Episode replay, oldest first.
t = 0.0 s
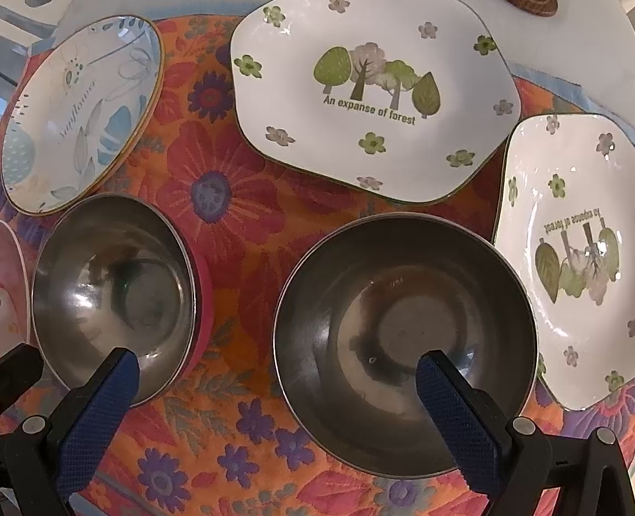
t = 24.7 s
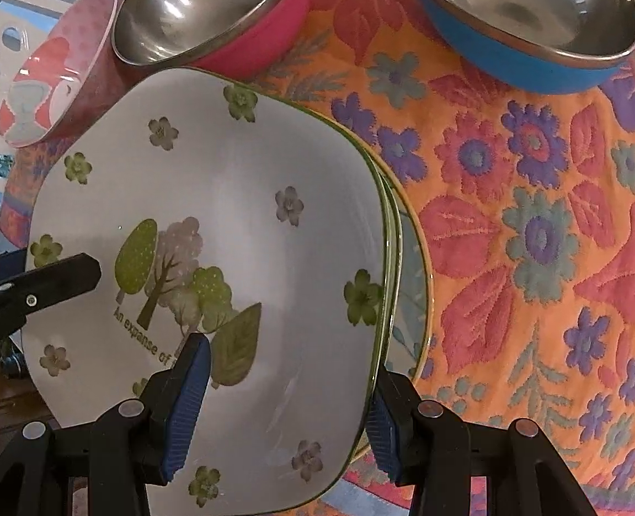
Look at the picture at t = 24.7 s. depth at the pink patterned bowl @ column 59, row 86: 21.5 cm
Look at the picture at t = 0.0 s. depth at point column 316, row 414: 16.9 cm
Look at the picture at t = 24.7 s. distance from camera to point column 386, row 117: 16.5 cm
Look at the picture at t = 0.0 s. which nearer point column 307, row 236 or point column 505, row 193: point column 505, row 193
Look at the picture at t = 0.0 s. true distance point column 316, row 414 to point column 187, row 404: 10.4 cm
